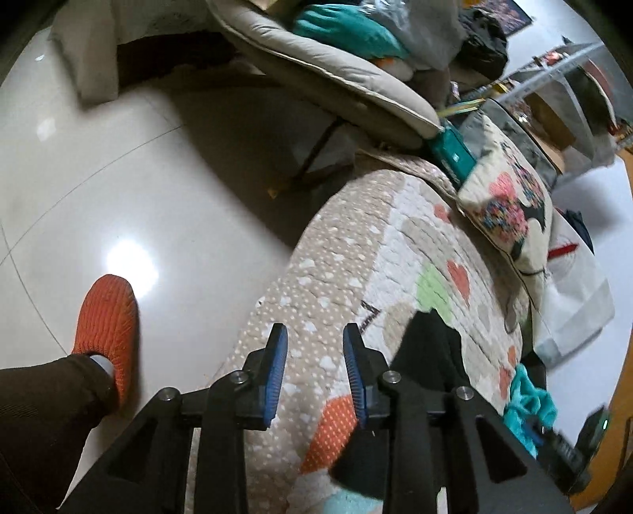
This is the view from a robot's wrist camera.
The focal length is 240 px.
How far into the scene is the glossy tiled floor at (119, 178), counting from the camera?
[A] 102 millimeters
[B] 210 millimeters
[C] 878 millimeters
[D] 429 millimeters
D
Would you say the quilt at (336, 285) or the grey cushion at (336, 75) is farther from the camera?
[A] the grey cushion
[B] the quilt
A
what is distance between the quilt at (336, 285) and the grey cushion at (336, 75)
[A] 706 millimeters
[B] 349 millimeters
B
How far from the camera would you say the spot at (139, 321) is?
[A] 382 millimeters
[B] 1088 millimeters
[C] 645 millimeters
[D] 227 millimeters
A
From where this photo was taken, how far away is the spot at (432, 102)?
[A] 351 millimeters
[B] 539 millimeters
B
